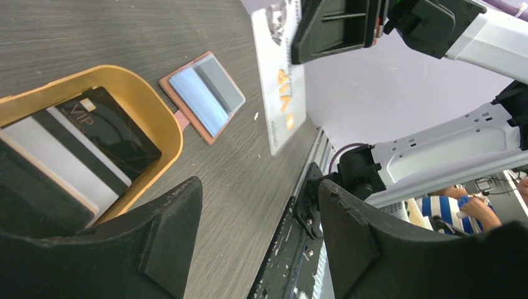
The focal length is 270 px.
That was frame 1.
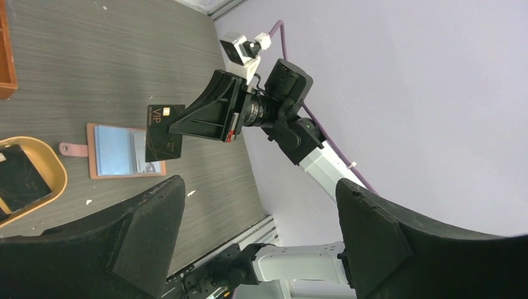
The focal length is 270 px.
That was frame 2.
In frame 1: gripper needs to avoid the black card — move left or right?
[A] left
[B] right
[B]
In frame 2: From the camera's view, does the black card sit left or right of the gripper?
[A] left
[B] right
[A]
